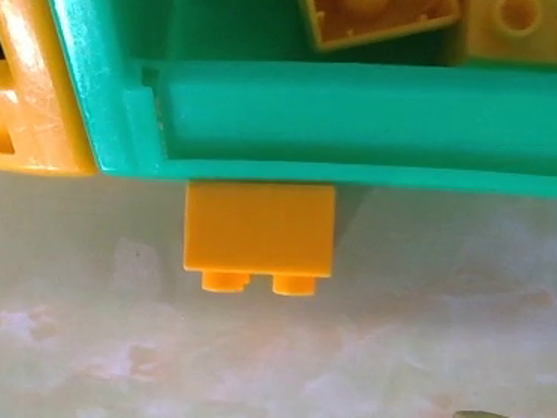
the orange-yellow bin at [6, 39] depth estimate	10.0 centimetres
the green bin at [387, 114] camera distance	11.3 centimetres
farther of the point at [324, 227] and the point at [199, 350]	The point at [199, 350]
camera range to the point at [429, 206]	15.4 centimetres
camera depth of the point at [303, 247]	12.3 centimetres
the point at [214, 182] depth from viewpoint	12.5 centimetres
